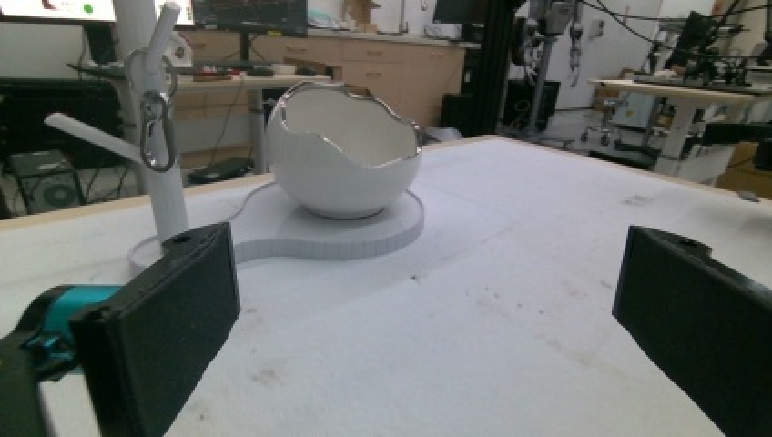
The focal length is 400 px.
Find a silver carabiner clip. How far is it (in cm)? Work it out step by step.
Position in the image: (157, 101)
Edges: (158, 91), (158, 170)
Size in pixels = 170 - 91 = 79 px
Physical size ≈ 4.8 cm
Depth = focal length · physical size / size in pixels = 400 · 4.8 / 79 = 24.3 cm
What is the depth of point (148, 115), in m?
0.233
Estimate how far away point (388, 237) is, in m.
0.321
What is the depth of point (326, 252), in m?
0.303
